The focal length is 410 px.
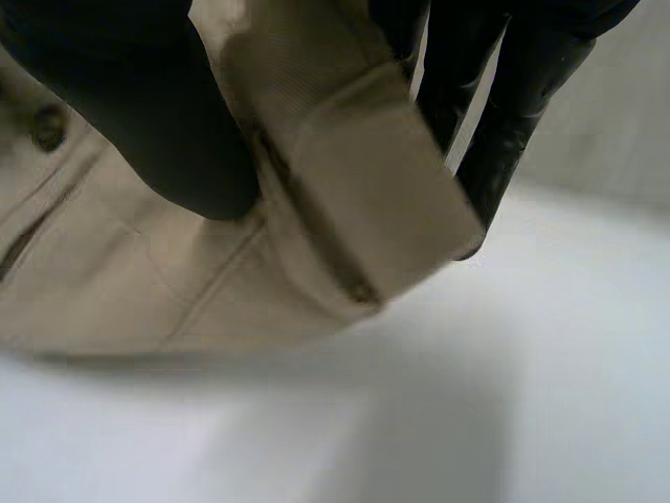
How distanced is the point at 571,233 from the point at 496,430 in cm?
24.1

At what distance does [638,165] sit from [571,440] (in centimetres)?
37.7

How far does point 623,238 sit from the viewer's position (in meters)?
0.395

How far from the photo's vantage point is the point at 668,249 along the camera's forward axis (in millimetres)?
376

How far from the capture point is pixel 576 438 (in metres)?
0.238

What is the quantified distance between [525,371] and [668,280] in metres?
0.174

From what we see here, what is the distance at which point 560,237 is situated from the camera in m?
0.389

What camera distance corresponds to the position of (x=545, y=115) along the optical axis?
19.61 inches

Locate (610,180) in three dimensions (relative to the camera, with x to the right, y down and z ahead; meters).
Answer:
(0.333, -0.080, 0.487)

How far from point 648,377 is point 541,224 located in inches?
7.03

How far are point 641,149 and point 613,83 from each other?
0.081 m

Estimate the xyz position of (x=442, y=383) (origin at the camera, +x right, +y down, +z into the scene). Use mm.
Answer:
(71, 87, 265)

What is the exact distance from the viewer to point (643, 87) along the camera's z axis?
44.3cm

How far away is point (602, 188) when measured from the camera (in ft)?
1.622

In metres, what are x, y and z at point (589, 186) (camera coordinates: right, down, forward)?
(0.315, -0.076, 0.499)

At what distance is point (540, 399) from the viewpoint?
0.256 meters

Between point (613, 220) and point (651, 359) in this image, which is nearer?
point (651, 359)

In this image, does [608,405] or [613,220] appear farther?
[613,220]

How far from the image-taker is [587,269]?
1.145ft

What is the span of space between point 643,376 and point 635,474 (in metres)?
0.071
